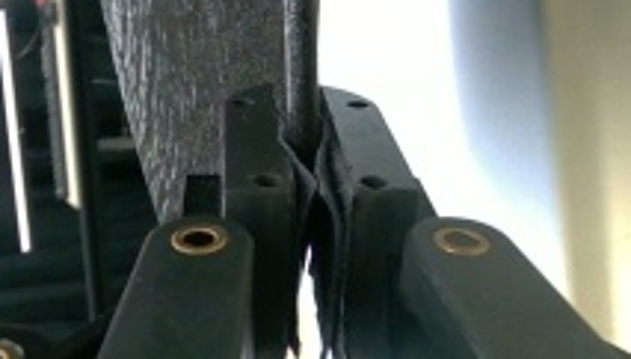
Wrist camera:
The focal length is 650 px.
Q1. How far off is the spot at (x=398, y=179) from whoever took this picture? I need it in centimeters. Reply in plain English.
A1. The distance between the lens and the spot at (x=398, y=179) is 9.3cm.

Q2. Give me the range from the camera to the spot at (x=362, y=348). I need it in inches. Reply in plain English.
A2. The depth of the spot at (x=362, y=348) is 3.7in.

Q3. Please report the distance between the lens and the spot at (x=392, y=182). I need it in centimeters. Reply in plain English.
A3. From the lens, the spot at (x=392, y=182) is about 9.2cm away.

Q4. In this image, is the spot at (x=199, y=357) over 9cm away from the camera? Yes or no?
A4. No.

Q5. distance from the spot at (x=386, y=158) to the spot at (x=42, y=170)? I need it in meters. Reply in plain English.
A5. The segment joining the spot at (x=386, y=158) and the spot at (x=42, y=170) has a length of 1.668m.

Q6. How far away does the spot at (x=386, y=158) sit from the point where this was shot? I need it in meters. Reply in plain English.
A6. From where the picture was taken, the spot at (x=386, y=158) is about 0.098m away.

